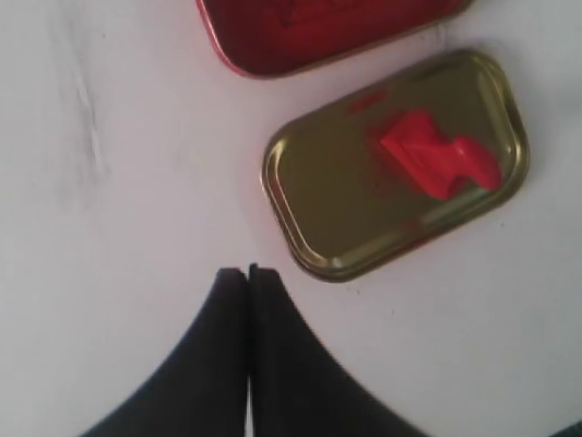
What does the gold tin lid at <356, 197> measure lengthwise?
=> 13.3 centimeters
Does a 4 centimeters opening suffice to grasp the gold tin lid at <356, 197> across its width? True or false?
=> False
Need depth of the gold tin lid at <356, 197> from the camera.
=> 26.8 centimeters
